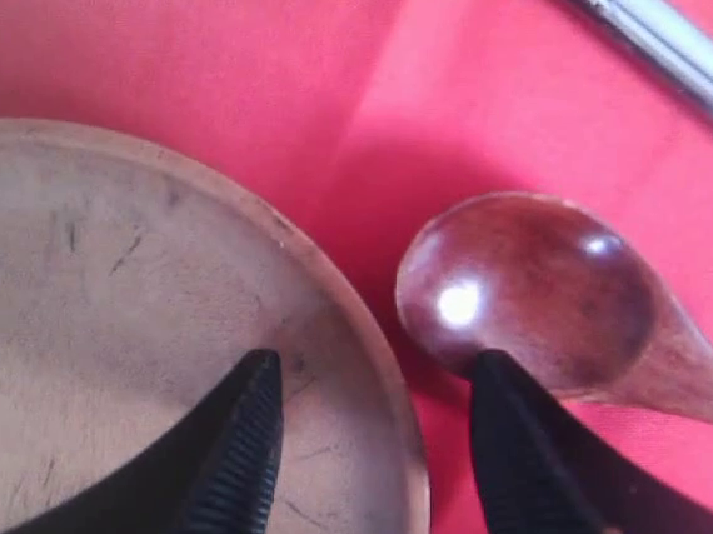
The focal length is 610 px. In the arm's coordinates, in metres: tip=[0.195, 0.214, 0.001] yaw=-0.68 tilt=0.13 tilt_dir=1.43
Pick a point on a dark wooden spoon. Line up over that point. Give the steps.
Dark wooden spoon: at (517, 273)
Going straight down, the gripper lands at: (383, 384)
Gap right in the picture ~ 0.025 m
Gap up in the picture ~ 0.025 m
Picture right, in the arm's axes = (cos(yaw), sin(yaw)) = (cos(-0.68), sin(-0.68)) = (0.778, -0.629)
Picture up, in the arm's axes = (-sin(yaw), cos(yaw)) = (0.629, 0.778)
Move = gap right * picture right + gap up * picture up = 0.025 * (0.778, -0.629) + 0.025 * (0.629, 0.778) = (0.035, 0.004) m
Target = tip + move = (0.195, 0.214) + (0.035, 0.004) = (0.230, 0.218) m
Length of the move = sqrt(0.035**2 + 0.004**2) = 0.035 m
Already lined up (within 0.02 m)? 0.035 >= 0.02, so no
